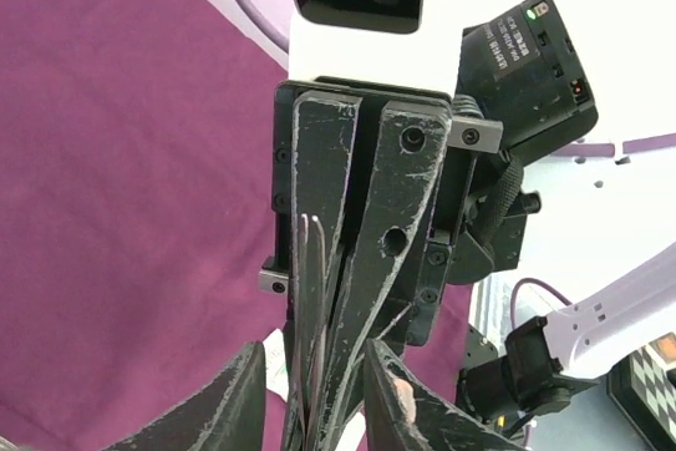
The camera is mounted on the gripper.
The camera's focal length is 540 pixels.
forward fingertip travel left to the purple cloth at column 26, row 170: 25 centimetres
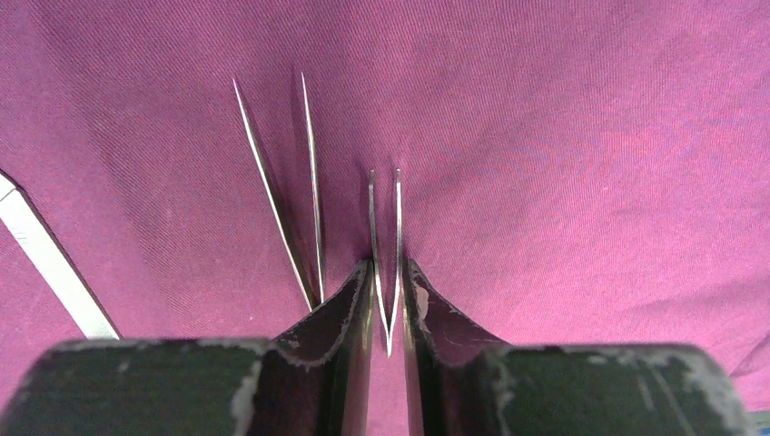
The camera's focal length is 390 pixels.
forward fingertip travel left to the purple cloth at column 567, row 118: 2 centimetres
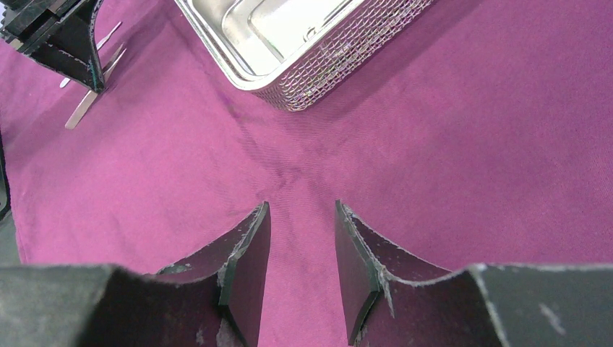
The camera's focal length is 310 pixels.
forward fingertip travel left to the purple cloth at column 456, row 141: 7 centimetres
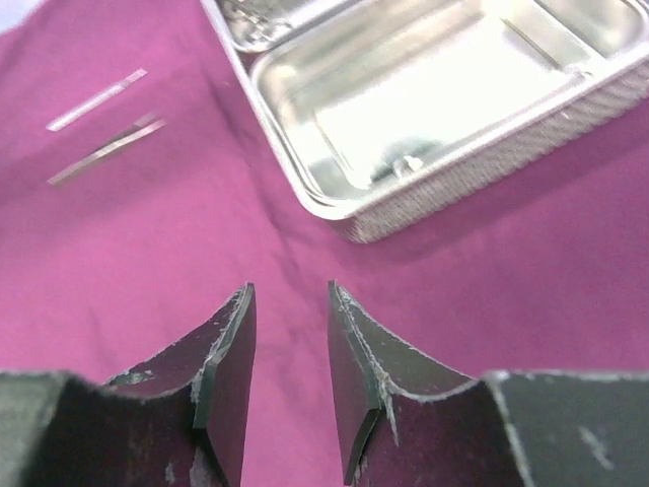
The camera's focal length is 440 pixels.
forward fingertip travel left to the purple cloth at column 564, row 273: 7 centimetres
